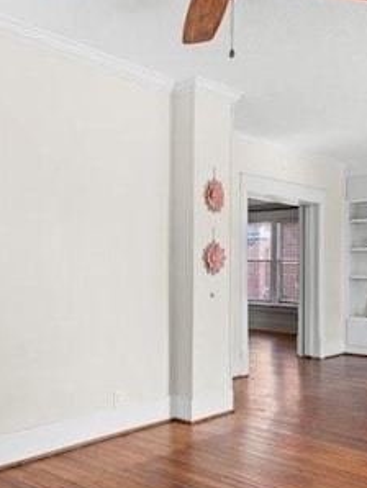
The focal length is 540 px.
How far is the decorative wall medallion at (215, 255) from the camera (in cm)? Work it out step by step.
Edges: (213, 239), (213, 275)
Real size ≈ 30.9 cm
Size in the image = 275 - 239 = 36 px
Depth = focal length × real size / size in the image = 540 × 30.9 / 36 = 463.5 cm
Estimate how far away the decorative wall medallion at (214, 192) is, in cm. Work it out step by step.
Edges: (214, 176), (214, 213)
Real size ≈ 31.5 cm
Size in the image = 213 - 176 = 37 px
Depth = focal length × real size / size in the image = 540 × 31.5 / 37 = 459.7 cm
